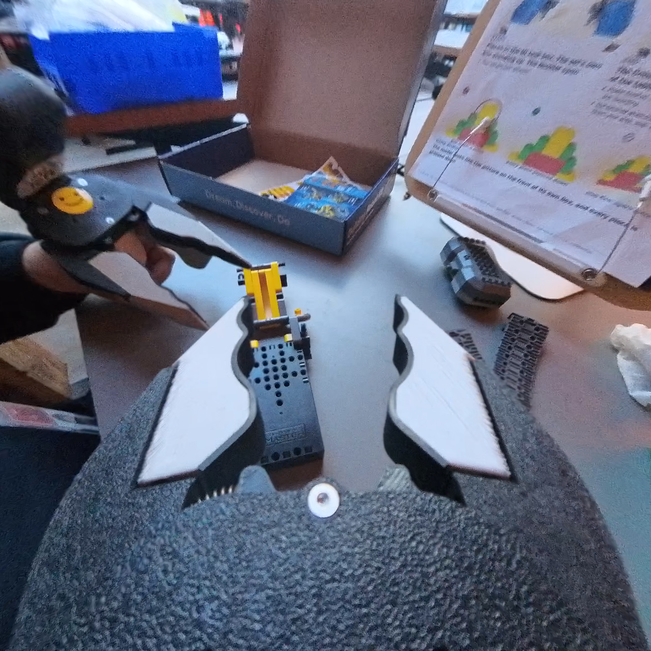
> How far back from the lens is the surface at <125, 74>?
48.3 cm
> Which is the far one, the surface at <521, 16> or the surface at <362, 39>?
The surface at <362, 39>
> Tell me the distance from the camera to the surface at <339, 240>.
36.6 cm
> What's the range from the camera to the surface at <509, 469>?
6.1 cm
> The surface at <521, 16> is how far from the surface at <509, 469>?
45.5 cm
> From where this photo was taken, how far away is the surface at <436, 400>?
7.7 cm
